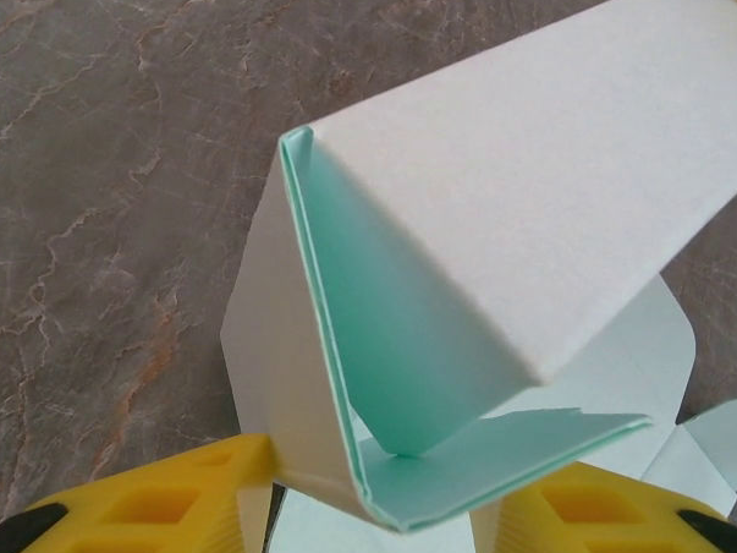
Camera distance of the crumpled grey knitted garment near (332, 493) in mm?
The camera can't see the crumpled grey knitted garment from here.
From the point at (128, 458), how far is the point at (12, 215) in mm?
about 82 mm
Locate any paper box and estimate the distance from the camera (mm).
(527, 167), 60 mm
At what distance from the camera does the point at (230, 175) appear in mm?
about 177 mm
